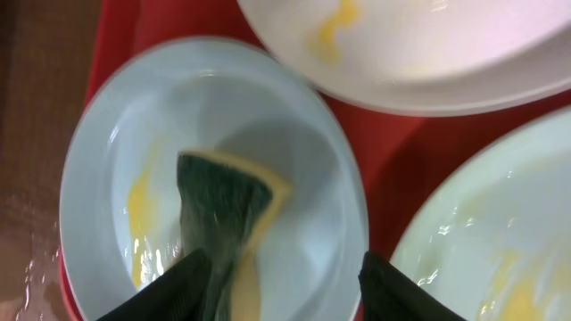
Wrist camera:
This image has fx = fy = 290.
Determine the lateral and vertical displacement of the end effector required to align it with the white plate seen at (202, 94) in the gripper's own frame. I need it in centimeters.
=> left by 5 centimeters; up by 4 centimeters
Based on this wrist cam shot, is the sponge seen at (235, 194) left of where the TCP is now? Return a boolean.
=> true
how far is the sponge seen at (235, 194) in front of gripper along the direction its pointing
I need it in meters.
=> 0.04 meters
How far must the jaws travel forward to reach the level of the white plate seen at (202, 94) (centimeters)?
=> 10 centimeters
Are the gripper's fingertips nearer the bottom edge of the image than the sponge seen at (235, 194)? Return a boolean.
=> true
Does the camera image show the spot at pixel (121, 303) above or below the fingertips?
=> below
